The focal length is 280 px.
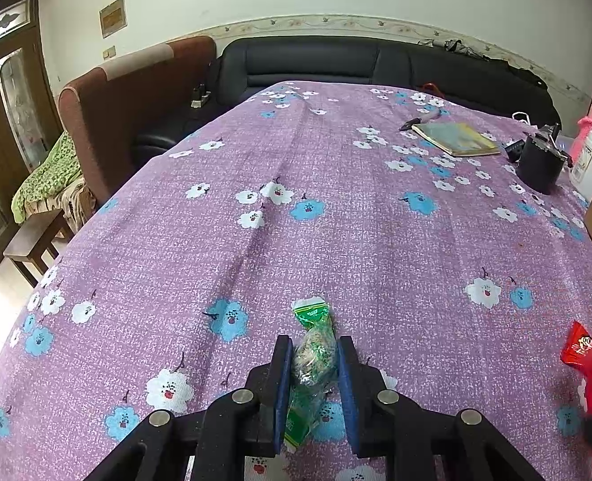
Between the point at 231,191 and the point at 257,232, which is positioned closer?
the point at 257,232

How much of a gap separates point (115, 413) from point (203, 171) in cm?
20.7

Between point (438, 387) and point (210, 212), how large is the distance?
0.601ft

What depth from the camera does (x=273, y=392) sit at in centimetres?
7.8

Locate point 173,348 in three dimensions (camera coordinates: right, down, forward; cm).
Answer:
(-6.4, 5.3, 12.2)

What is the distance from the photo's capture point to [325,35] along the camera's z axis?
1.144 m

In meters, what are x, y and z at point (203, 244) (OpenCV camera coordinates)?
(-0.060, 0.002, 0.173)

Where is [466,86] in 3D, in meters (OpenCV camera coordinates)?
(0.788, -0.773, 0.978)

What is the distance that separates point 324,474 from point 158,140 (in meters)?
1.189

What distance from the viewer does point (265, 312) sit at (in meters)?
0.139

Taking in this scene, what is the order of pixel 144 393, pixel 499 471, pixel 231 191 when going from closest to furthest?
1. pixel 499 471
2. pixel 144 393
3. pixel 231 191

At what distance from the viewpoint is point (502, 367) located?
0.339 feet

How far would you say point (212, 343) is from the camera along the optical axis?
126 millimetres

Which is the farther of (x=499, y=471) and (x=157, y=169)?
(x=157, y=169)

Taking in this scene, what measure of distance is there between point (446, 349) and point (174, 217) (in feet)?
0.659

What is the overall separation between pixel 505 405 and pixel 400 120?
36.3cm

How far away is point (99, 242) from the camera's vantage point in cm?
18.0

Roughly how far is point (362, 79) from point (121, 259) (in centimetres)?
130.3

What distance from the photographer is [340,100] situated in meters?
0.408

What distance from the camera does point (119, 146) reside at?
0.956 metres

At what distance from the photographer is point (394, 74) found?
3.431ft

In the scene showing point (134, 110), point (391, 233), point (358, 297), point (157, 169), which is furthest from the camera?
point (134, 110)
